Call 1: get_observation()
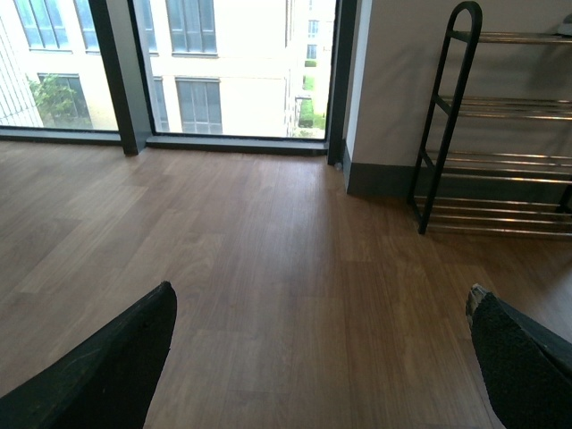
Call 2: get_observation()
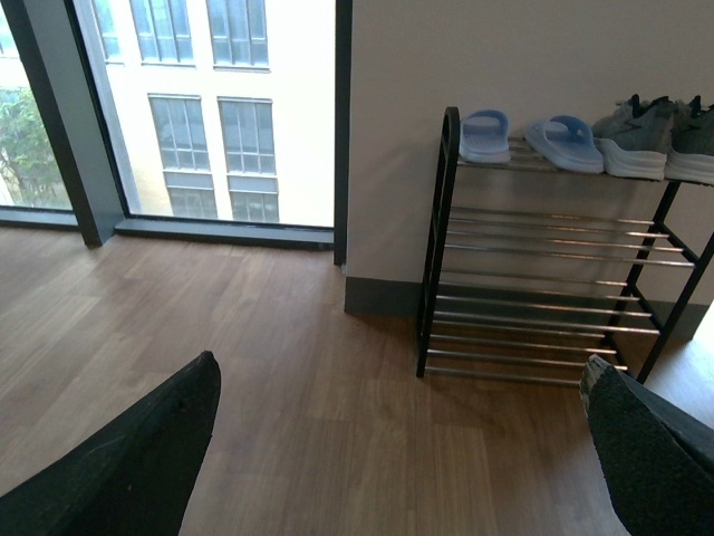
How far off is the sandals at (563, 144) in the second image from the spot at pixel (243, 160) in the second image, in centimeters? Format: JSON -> {"answer_cm": 104.7}
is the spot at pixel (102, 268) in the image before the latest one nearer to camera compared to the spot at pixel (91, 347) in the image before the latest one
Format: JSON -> {"answer": false}
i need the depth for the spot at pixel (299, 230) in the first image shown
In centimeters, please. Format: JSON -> {"answer_cm": 103.5}
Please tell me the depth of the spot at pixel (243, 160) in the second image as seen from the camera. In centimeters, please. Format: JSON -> {"answer_cm": 148.5}
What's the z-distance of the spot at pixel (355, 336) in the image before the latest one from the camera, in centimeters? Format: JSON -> {"answer_cm": 72.2}
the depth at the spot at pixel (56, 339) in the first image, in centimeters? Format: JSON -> {"answer_cm": 71.4}
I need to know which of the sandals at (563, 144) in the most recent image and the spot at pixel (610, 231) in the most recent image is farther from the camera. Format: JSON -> {"answer": "spot at pixel (610, 231) in the most recent image"}
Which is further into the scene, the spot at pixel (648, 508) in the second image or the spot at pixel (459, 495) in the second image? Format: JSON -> {"answer": "spot at pixel (459, 495) in the second image"}
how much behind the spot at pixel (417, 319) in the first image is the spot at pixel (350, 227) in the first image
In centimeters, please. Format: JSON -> {"answer_cm": 30.0}
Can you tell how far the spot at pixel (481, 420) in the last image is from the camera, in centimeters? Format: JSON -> {"answer_cm": 86.1}
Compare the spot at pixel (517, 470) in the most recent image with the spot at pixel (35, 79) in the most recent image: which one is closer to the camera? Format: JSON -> {"answer": "spot at pixel (517, 470) in the most recent image"}
